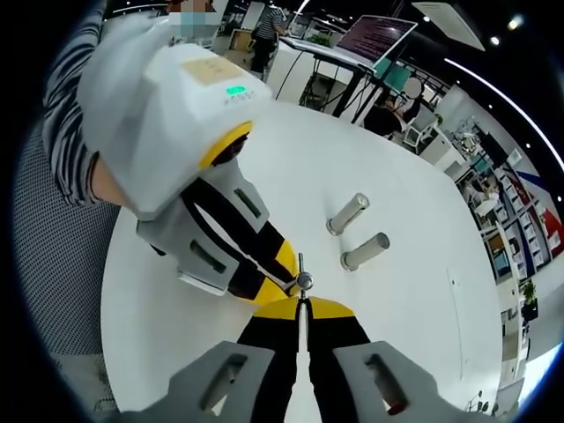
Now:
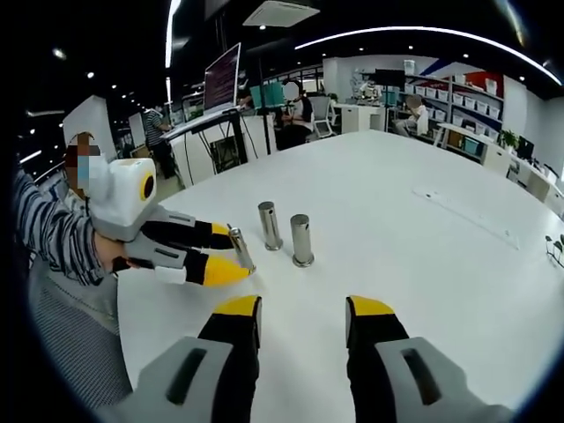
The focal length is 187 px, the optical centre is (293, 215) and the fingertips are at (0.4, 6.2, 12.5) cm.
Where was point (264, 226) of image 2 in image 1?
[343, 212]
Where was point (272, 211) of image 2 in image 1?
[363, 208]
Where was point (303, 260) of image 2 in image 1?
[349, 264]
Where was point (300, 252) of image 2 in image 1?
[355, 258]
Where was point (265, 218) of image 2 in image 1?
[352, 208]
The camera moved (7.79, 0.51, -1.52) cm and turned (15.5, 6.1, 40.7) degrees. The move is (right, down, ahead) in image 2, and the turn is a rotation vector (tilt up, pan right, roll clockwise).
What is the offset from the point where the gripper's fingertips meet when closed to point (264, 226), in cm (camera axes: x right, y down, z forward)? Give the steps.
Match in image 1: (343, 212)
Lens distortion: small
With the camera's turn undone = (343, 212) rotated by (-15.5, -6.1, -40.7) degrees = (327, 234)
Disparity in x = 327 - 264 = 63 px
Pixels from centre = 327 - 293 = 34 px
Depth = (focal length * move right - pixels from centre * move ahead) / disparity = (187 * 7.79 - 34 * (-1.52)) / 63 = (1456.73 - (-51.68)) / 63 = 1508.41 / 63 = 23.9 cm
Right of the camera = (x - centre x) * depth / focal length = (264 - 293) * 23.9 / 187 = -3.7 cm
Down from the camera = (y - centre y) * depth / focal length = (226 - 215) * 23.9 / 187 = 1.4 cm
From the fingertips = (right, down, depth) - fingertips = (-3.7, 1.4, 23.9) - (0.4, 6.2, 12.5) = (-4.1, -4.8, 11.4) cm
Would closing now pinch that exact spot? no
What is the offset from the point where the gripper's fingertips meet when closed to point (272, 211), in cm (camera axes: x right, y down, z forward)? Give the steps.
Match in image 1: (363, 208)
Lens distortion: small
With the camera's turn undone = (363, 208) rotated by (-15.5, -6.1, -40.7) degrees = (339, 218)
Disparity in x = 339 - 272 = 67 px
Pixels from centre = 339 - 293 = 46 px
Depth = (focal length * move right - pixels from centre * move ahead) / disparity = (187 * 7.79 - 46 * (-1.52)) / 67 = (1456.73 - (-69.92)) / 67 = 1526.65 / 67 = 22.8 cm
Right of the camera = (x - centre x) * depth / focal length = (272 - 293) * 22.8 / 187 = -2.6 cm
Down from the camera = (y - centre y) * depth / focal length = (211 - 215) * 22.8 / 187 = -0.5 cm
From the fingertips = (right, down, depth) - fingertips = (-2.6, -0.5, 22.8) - (0.4, 6.2, 12.5) = (-3.0, -6.7, 10.3) cm
Would closing now pinch that exact spot? no
